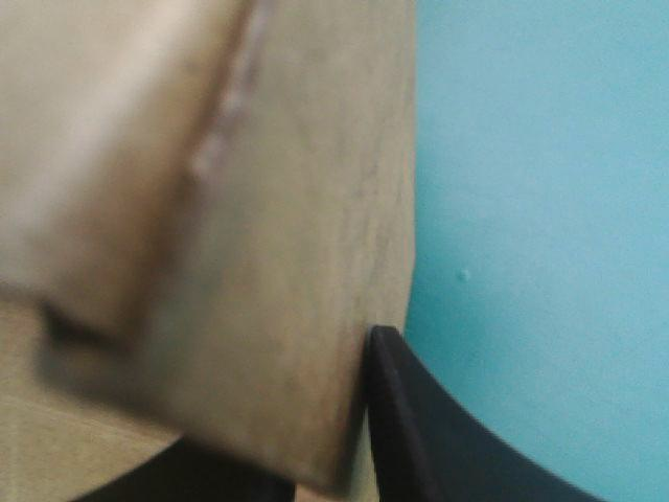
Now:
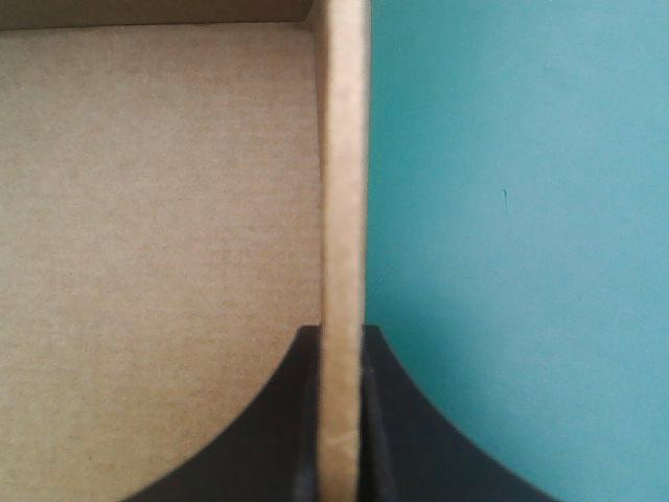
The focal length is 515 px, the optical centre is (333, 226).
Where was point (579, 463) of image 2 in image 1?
[614, 287]
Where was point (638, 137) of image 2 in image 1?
out of view
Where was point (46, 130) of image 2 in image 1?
out of view
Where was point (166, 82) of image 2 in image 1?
out of view
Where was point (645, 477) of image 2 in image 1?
out of view
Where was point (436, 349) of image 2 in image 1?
[441, 147]
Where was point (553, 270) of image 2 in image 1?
[615, 37]
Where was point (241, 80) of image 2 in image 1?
out of view
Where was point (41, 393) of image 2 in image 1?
out of view
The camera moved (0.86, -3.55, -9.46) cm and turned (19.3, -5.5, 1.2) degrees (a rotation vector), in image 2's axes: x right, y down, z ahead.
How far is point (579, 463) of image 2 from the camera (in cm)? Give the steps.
Match in image 1: (614, 287)
Lens distortion: small
Corrected for the turn = (614, 287) rotated by (-19.3, 5.5, -1.2) degrees = (721, 481)
Parallax in x = 721 - 579 = 142 px
Pixels from centre = 721 - 333 = 388 px
Depth = (focal length * move right - pixels from centre * move ahead) / parallax = (515 * 0.86 - 388 * (-9.46)) / 142 = (442.9 - (-3670.48)) / 142 = 4113.38 / 142 = 29.0 cm
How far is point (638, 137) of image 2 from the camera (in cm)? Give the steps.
Match in image 1: out of view, so can't triangulate
Depth by eye ~ 35.0 cm
